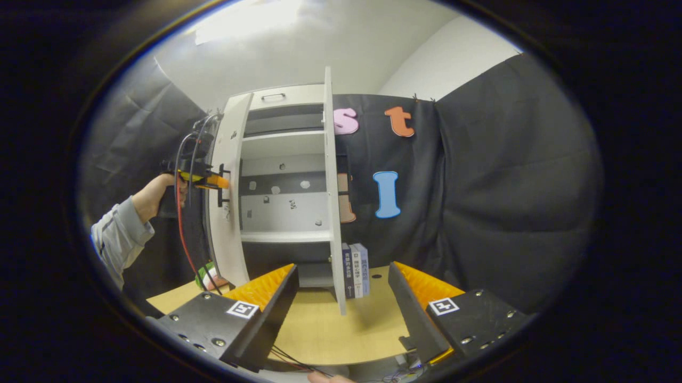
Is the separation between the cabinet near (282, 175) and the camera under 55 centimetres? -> no
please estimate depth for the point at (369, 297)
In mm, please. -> 646 millimetres from the camera.
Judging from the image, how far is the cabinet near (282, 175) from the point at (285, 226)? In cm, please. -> Close to 31.3 centimetres.
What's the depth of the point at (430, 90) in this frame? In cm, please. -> 110.7 centimetres.
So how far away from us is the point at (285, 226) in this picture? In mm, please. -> 883 millimetres, roughly.
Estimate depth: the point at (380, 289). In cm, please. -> Roughly 71.6 centimetres from the viewpoint.
